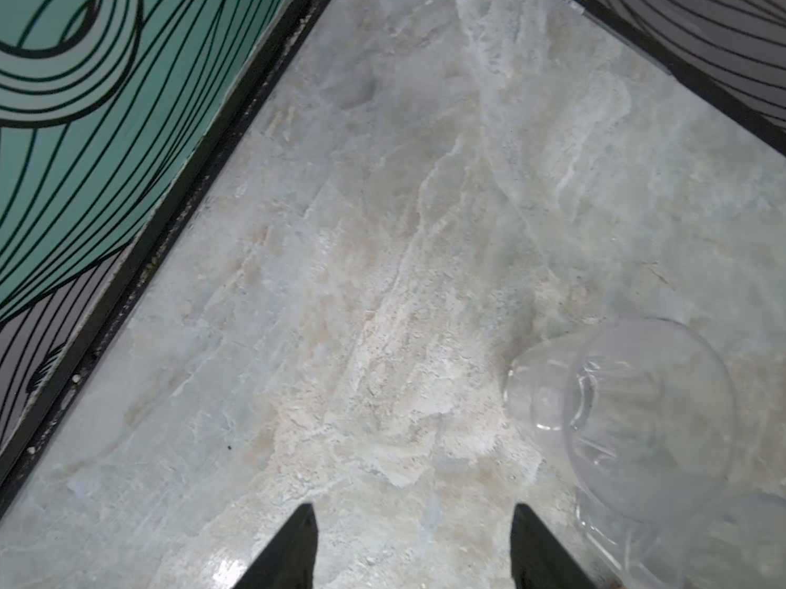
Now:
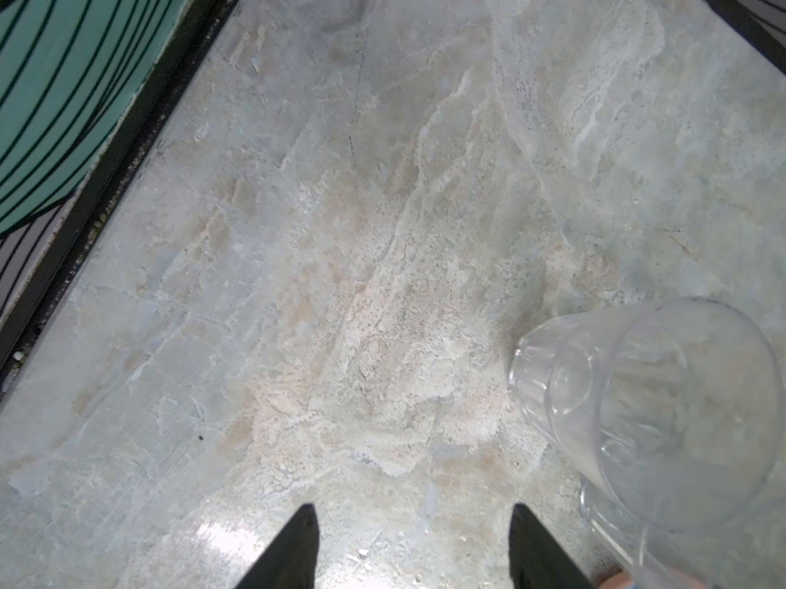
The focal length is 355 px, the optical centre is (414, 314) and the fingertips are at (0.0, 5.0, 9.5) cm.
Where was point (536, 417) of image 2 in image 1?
[529, 433]
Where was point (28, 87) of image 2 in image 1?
[108, 162]
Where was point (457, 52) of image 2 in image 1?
[451, 120]
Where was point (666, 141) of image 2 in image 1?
[638, 186]
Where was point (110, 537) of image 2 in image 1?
[147, 537]
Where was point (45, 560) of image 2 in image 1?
[91, 557]
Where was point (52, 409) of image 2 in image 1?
[107, 420]
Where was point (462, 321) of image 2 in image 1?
[459, 344]
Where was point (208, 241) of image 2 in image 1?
[242, 277]
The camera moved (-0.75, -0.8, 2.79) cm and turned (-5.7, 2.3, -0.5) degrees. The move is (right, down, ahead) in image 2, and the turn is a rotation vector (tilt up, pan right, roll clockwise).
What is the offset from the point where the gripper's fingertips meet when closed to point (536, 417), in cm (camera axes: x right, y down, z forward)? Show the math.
In image 1: (529, 433)
Lens distortion: small
Corrected for the turn = (529, 433) rotated by (5.7, -2.3, 0.5) degrees = (510, 395)
Parallax in x = 510 - 536 = -26 px
Pixels from centre = 510 - 414 = 96 px
Depth = (focal length * move right - pixels from centre * move ahead) / parallax = (355 * (-0.75) - 96 * 2.79) / (-26) = (-266.25 - 267.84) / (-26) = -534.09 / (-26) = 20.5 cm
Right of the camera: about 7.1 cm
Down from the camera: about 5.6 cm
Offset = (right, down, depth) - fingertips = (7.1, 5.6, 20.5) - (0.0, 5.0, 9.5) = (7.1, 0.6, 11.0) cm
Between the fingers? no
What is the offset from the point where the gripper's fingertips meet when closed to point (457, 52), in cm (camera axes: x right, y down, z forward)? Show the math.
In image 1: (451, 120)
Lens distortion: small
Corrected for the turn = (451, 120) rotated by (5.7, -2.3, 0.5) degrees = (440, 72)
Parallax in y = 72 - 52 = 20 px
Pixels from centre = 72 - 314 = -242 px
Depth = (focal length * move down - pixels from centre * move ahead) / parallax = (355 * (-0.8) - (-242) * 2.79) / 20 = (-284 - (-675.18)) / 20 = 391.18 / 20 = 19.6 cm
Right of the camera: about 2.4 cm
Down from the camera: about -13.6 cm
Offset = (right, down, depth) - fingertips = (2.4, -13.6, 19.6) - (0.0, 5.0, 9.5) = (2.4, -18.6, 10.1) cm
Between the fingers? no
